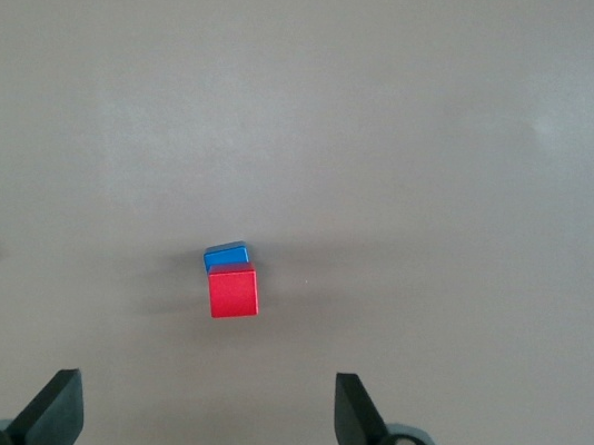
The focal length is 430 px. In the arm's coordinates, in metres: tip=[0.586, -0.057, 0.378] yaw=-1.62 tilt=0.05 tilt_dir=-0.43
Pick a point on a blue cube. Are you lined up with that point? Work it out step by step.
Blue cube: pixel (226, 254)
Where the gripper would land: (223, 257)
Error right in the picture ≈ 0.004 m
Error up in the picture ≈ 0.003 m
Picture right, in the arm's axes = (cos(yaw), sin(yaw)) = (cos(-1.62), sin(-1.62)) = (-0.049, -0.999)
Picture up, in the arm's axes = (-sin(yaw), cos(yaw)) = (0.999, -0.049)
Move = error right × picture right + error up × picture up = 0.004 × (-0.049, -0.999) + 0.003 × (0.999, -0.049) = (0.003, -0.004) m
Target = tip + move = (0.586, -0.057) + (0.003, -0.004) = (0.589, -0.061) m
Length of the move = √(0.003² + (-0.004)²) = 0.005 m
Lined up (within 0.02 m)? 0.005 < 0.02, so yes
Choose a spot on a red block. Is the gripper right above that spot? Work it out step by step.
Red block: pixel (235, 292)
Where the gripper would land: (223, 257)
Error right in the picture ≈ 0.012 m
Error up in the picture ≈ -0.029 m
Picture right, in the arm's axes = (cos(yaw), sin(yaw)) = (cos(-1.62), sin(-1.62)) = (-0.049, -0.999)
Picture up, in the arm's axes = (-sin(yaw), cos(yaw)) = (0.999, -0.049)
Move = error right × picture right + error up × picture up = 0.012 × (-0.049, -0.999) + (-0.029) × (0.999, -0.049) = (-0.030, -0.011) m
Target = tip + move = (0.586, -0.057) + (-0.030, -0.011) = (0.556, -0.068) m
Length of the move = √((-0.030)² + (-0.011)²) = 0.032 m
Lined up (within 0.02 m)? 0.032 ≥ 0.02, so no
